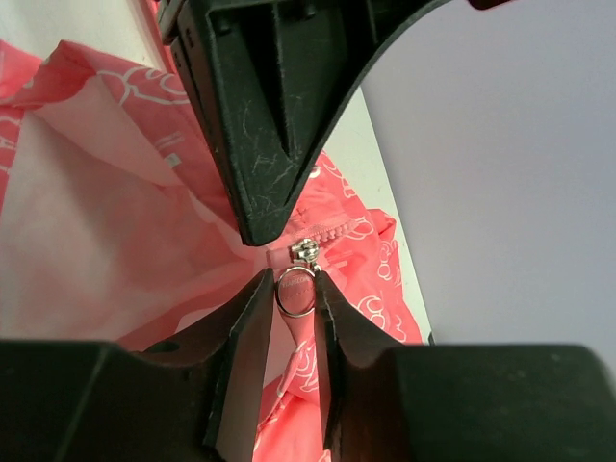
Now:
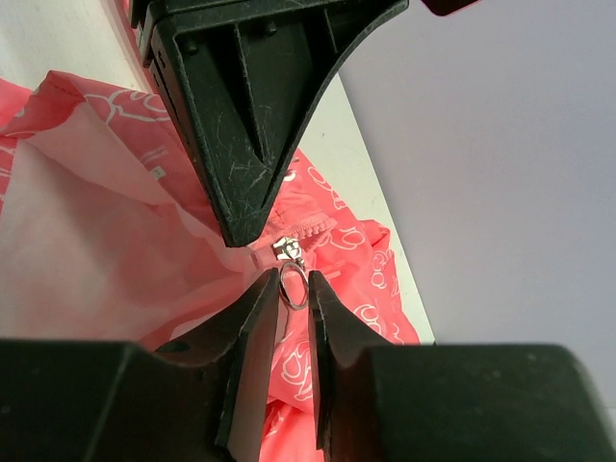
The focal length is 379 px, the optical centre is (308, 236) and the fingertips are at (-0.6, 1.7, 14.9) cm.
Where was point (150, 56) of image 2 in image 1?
[174, 33]
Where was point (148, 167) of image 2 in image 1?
[163, 154]
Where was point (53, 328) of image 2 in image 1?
[58, 310]
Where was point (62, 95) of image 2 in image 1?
[73, 67]
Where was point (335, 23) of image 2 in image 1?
[375, 10]
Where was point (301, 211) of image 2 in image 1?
[324, 210]
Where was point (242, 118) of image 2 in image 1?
[270, 108]
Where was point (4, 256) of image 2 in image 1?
[8, 232]
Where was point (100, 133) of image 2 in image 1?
[112, 111]
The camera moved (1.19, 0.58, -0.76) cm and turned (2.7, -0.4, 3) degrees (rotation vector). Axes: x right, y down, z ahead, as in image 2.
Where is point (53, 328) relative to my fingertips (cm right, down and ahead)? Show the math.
Match in image 1: (58, 310)
Lens distortion: small
With the camera's turn undone = (58, 310) rotated by (-2.7, 0.4, -3) degrees = (64, 341)
Shift in y = 341 - 328 = 13 px
Pixels from centre = 341 - 236 = 105 px
Depth = (focal length · move down - pixels from centre · move ahead) / shift = (379 · 0.58 - 105 · (-0.76)) / 13 = (219.82 - (-79.8)) / 13 = 299.62 / 13 = 23.0 cm
Right of the camera ≈ -15.7 cm
Down from the camera ≈ 5.7 cm
Offset = (right, down, depth) - fingertips = (-15.7, 5.7, 23.0) - (-0.6, 1.7, 14.9) = (-15.1, 4.0, 8.1) cm
Would the fingertips close on that exact spot? no
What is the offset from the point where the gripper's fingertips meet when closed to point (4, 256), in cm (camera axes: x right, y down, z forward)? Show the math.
Match in image 1: (8, 232)
Lens distortion: small, but the point shifts too little to triangulate reliably
Depth by eye ≈ 22.2 cm
Right of the camera ≈ -18.1 cm
Down from the camera ≈ 1.2 cm
Offset = (right, down, depth) - fingertips = (-18.1, 1.2, 22.2) - (-0.6, 1.7, 14.9) = (-17.5, -0.5, 7.3) cm
Would the fingertips close on that exact spot? no
